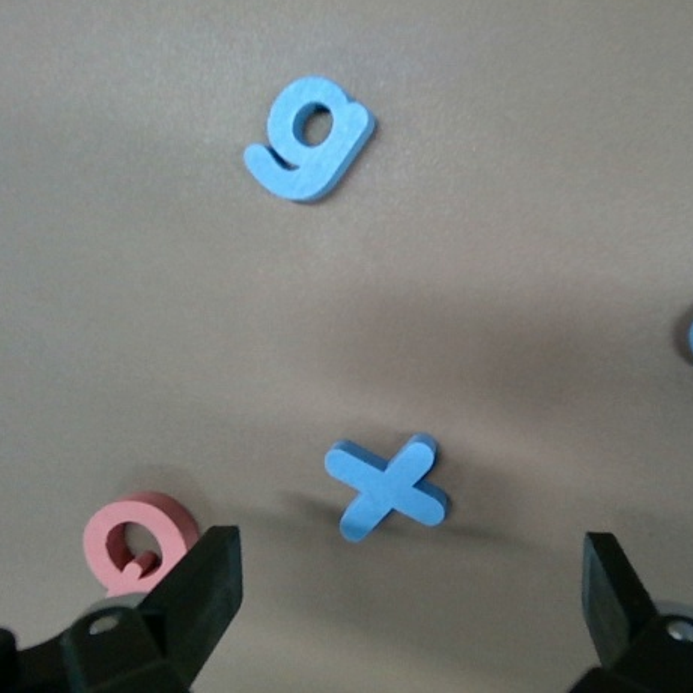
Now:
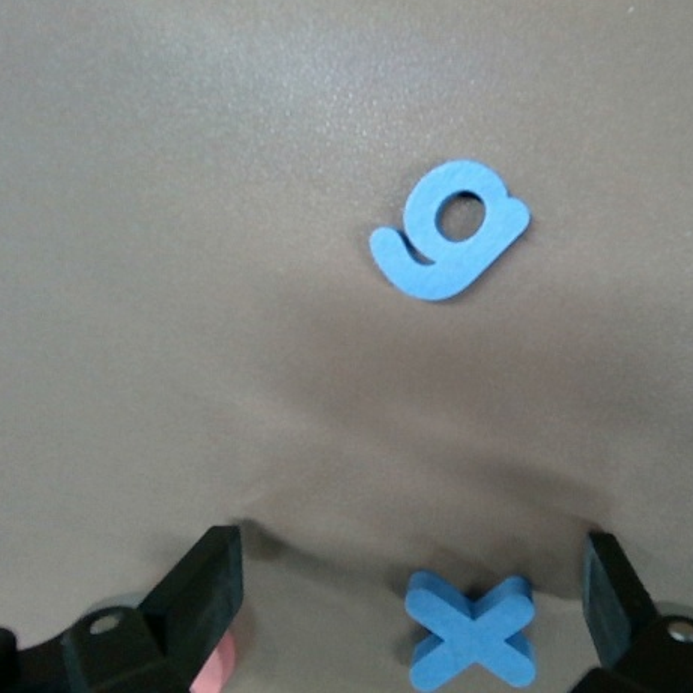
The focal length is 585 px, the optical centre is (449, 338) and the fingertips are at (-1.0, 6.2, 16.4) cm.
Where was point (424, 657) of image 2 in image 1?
[349, 510]
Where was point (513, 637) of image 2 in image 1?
[419, 482]
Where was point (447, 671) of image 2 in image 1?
[370, 520]
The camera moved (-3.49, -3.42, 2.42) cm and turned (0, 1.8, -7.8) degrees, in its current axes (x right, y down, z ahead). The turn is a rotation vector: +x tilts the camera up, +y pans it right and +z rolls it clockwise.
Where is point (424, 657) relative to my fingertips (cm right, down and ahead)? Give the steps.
Match in image 1: (349, 510)
Lens distortion: small
With the camera's turn undone = (349, 510) rotated by (0, -1.8, 7.8) degrees = (307, 495)
Shift in y = 495 - 657 = -162 px
Pixels from centre = 495 - 338 = 157 px
Depth = (focal length * move down - pixels from centre * move ahead) / shift = (585 * (-3.42) - 157 * 2.42) / (-162) = (-2000.7 - 379.94) / (-162) = -2380.64 / (-162) = 14.7 cm
Right of the camera = (x - centre x) * depth / focal length = (424 - 449) * 14.7 / 585 = -0.6 cm
Down from the camera = (y - centre y) * depth / focal length = (657 - 338) * 14.7 / 585 = 8.0 cm
Offset = (right, down, depth) - fingertips = (-0.6, 8.0, 14.7) - (-1.0, 6.2, 16.4) = (0.4, 1.8, -1.7) cm
Would closing now pinch that exact spot? maybe
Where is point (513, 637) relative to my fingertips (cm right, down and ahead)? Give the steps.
Match in image 1: (419, 482)
Lens distortion: small
With the camera's turn undone = (419, 482) rotated by (0, -1.8, 7.8) degrees = (381, 476)
Shift in y = 476 - 637 = -161 px
Pixels from centre = 476 - 338 = 138 px
Depth = (focal length * move down - pixels from centre * move ahead) / shift = (585 * (-3.42) - 138 * 2.42) / (-161) = (-2000.7 - 333.96) / (-161) = -2334.66 / (-161) = 14.5 cm
Right of the camera = (x - centre x) * depth / focal length = (513 - 449) * 14.5 / 585 = 1.6 cm
Down from the camera = (y - centre y) * depth / focal length = (637 - 338) * 14.5 / 585 = 7.4 cm
Offset = (right, down, depth) - fingertips = (1.6, 7.4, 14.5) - (-1.0, 6.2, 16.4) = (2.6, 1.2, -1.9) cm
Would closing now pinch that exact spot? maybe
